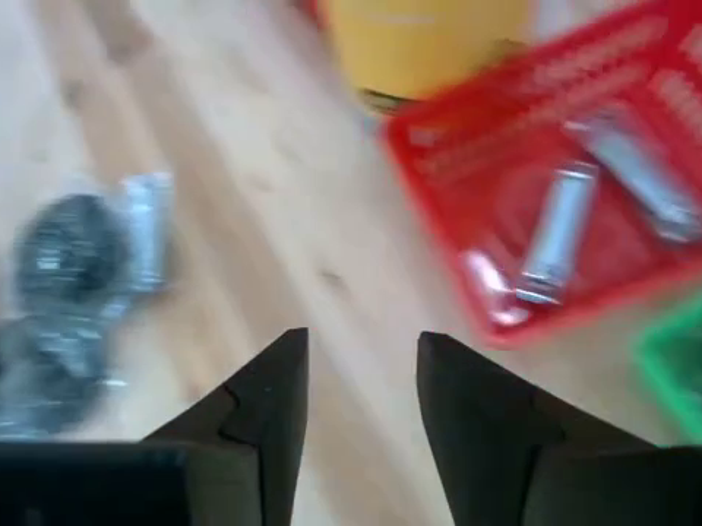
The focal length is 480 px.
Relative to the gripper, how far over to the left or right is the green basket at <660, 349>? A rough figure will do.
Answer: 11 cm to the right
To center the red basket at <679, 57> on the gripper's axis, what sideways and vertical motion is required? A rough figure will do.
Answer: 16 cm to the right and 7 cm up
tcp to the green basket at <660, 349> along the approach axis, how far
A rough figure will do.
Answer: 5 cm
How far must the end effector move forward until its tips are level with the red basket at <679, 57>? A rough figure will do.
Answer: 14 cm
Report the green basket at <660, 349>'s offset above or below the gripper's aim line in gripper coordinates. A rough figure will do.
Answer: 3 cm down
